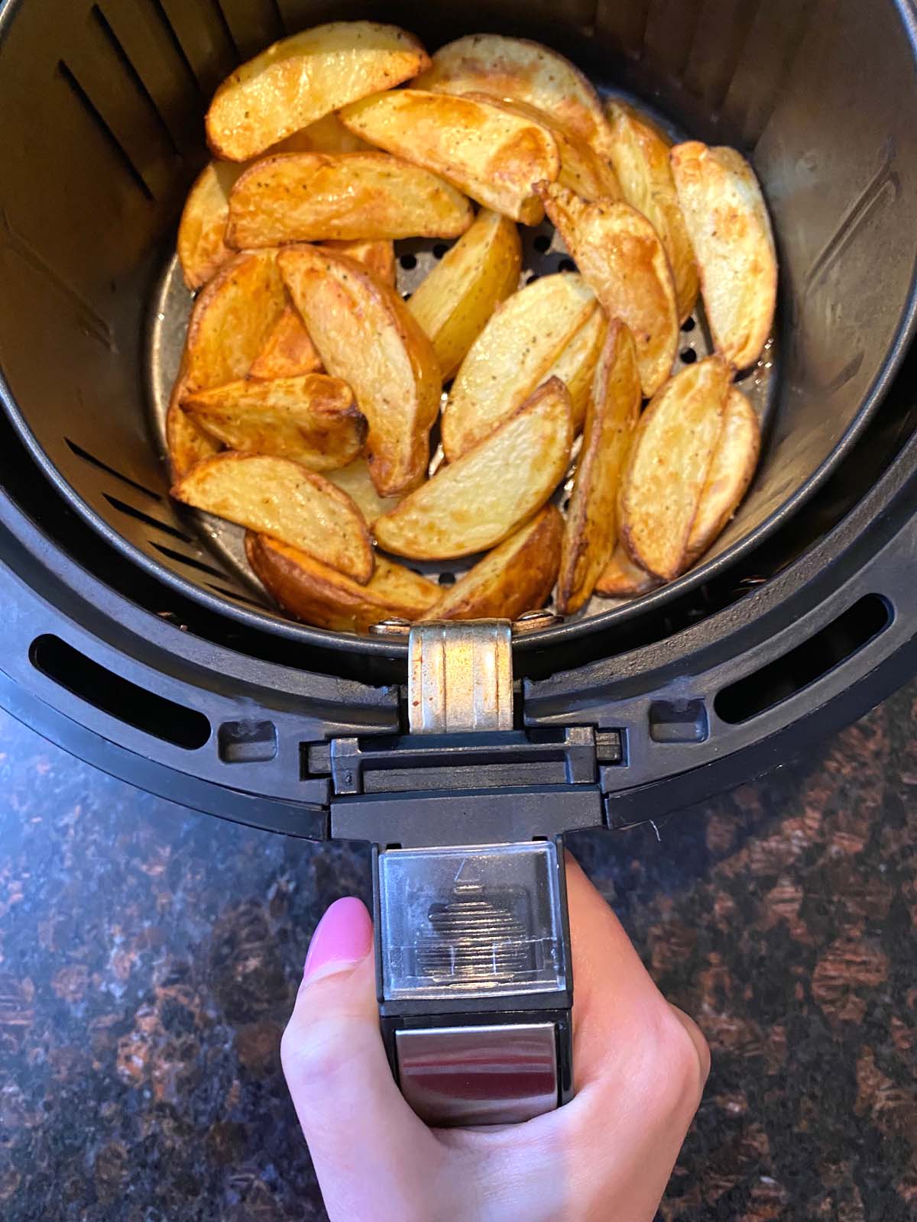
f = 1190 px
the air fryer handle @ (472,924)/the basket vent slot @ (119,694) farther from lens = basket vent slot
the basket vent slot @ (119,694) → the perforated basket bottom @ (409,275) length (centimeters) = 18.0
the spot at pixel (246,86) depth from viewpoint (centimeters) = 35.6
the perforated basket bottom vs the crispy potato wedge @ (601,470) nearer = crispy potato wedge
